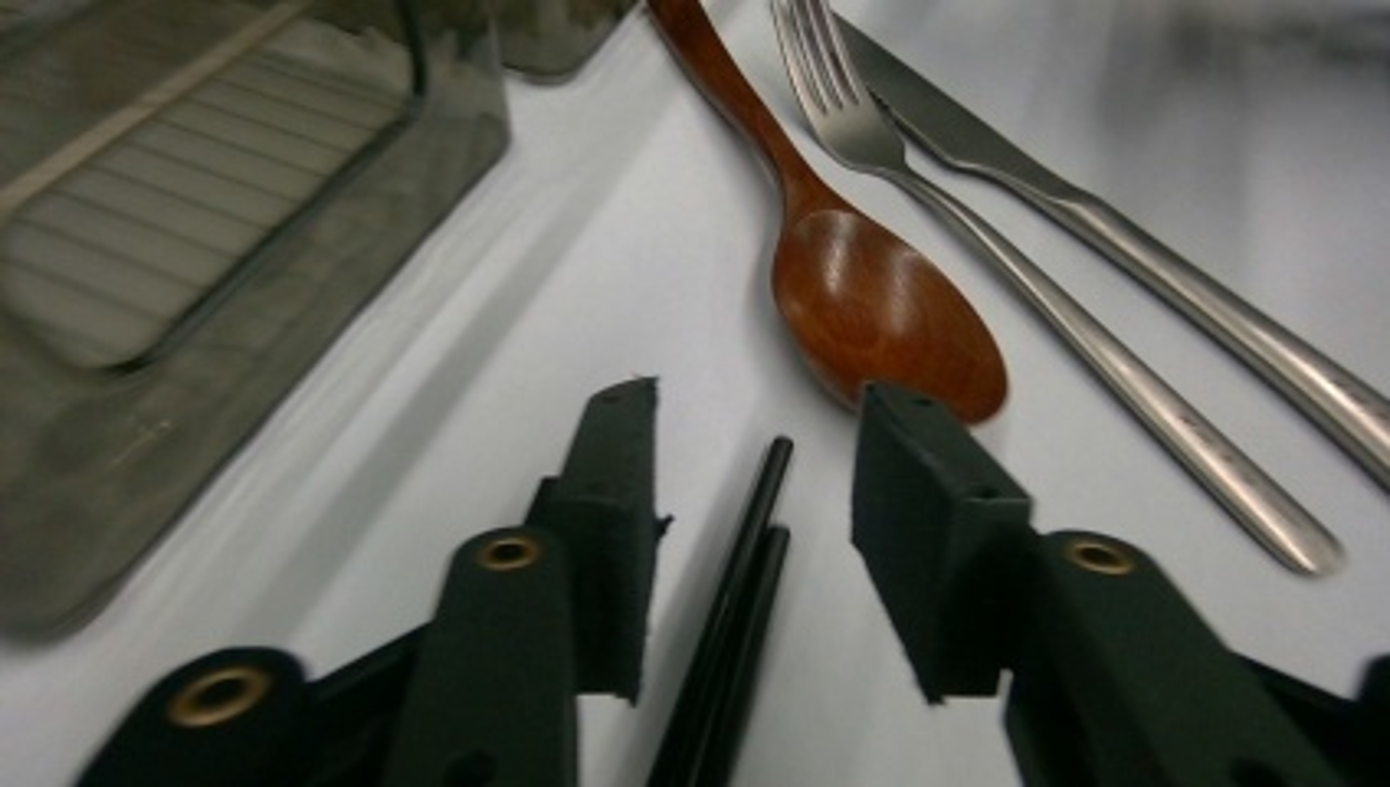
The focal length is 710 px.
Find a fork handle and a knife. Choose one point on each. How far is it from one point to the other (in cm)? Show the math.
Fork handle: pixel (1257, 500), depth ~ 14.5 cm
Knife: pixel (1345, 404), depth ~ 15.6 cm
Difference across the image ~ 3.5 cm
Depth difference = 15.6 - 14.5 = 1.1 cm
Total distance = sqrt(difference across the image**2 + depth difference**2) = sqrt(3.5**2 + 1.1**2) = 3.7 cm
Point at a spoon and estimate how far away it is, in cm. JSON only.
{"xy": [886, 322], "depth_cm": 14.6}
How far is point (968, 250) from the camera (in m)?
0.182
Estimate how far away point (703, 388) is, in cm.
15.3
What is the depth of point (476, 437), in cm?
14.2
